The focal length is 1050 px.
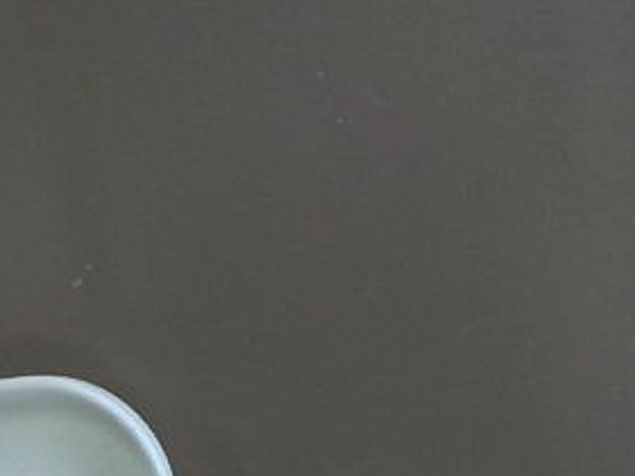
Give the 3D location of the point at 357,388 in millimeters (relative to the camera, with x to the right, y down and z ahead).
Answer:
(10, 38, 267)

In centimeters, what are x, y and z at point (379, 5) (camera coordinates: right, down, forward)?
(1.6, -5.8, 25.8)

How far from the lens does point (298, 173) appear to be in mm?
266

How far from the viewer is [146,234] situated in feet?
0.899

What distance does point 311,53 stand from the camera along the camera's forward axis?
0.262 metres

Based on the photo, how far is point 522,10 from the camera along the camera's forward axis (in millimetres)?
252

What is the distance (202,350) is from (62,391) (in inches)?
1.46

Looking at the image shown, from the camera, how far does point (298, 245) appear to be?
0.267 metres

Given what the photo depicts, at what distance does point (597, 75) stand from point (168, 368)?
131mm

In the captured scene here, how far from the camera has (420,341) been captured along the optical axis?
0.263 metres

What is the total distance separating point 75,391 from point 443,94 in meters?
0.120

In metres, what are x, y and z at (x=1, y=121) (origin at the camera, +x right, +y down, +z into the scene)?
(-0.084, -0.031, 0.279)

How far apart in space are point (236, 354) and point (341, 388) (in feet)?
0.093

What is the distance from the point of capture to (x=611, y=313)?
0.835 feet

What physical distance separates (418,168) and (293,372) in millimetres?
61

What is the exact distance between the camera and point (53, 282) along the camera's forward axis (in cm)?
28.0

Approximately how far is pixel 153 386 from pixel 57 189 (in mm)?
58

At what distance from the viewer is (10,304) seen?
0.282m
